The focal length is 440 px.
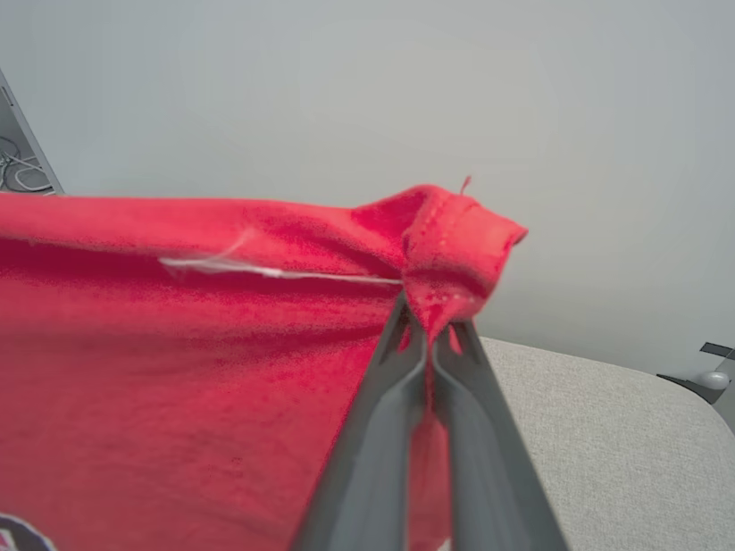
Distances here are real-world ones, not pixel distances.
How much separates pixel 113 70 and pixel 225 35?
0.724 feet

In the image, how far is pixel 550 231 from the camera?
1.797 ft

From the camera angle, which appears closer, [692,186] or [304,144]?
[692,186]

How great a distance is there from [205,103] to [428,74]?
328 mm

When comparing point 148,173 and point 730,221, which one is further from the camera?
point 148,173

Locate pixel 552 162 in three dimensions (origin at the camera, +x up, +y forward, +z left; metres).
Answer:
(0.131, 0.485, -0.215)

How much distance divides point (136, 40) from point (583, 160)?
0.598m

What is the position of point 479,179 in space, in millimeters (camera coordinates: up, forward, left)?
(121, 538, -141)

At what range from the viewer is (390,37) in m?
0.462

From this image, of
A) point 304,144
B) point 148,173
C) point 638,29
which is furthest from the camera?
point 148,173

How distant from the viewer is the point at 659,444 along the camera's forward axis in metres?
0.385

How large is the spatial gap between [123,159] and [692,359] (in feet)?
3.172

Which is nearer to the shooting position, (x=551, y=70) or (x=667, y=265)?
(x=551, y=70)

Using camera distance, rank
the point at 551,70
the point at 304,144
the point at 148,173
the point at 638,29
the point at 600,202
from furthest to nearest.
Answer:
the point at 148,173 > the point at 304,144 > the point at 600,202 > the point at 551,70 > the point at 638,29

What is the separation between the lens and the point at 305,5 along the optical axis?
474mm

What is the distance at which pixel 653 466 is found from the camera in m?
0.369

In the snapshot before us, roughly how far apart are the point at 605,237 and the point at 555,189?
0.309 ft

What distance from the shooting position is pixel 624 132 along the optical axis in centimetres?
43.1

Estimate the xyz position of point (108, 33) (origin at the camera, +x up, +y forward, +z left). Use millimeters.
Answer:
(330, 605, 353)

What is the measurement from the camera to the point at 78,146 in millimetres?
796

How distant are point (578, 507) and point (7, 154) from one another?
1.837 metres

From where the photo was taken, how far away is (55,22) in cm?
62.6

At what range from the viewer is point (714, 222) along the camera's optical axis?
45.6cm
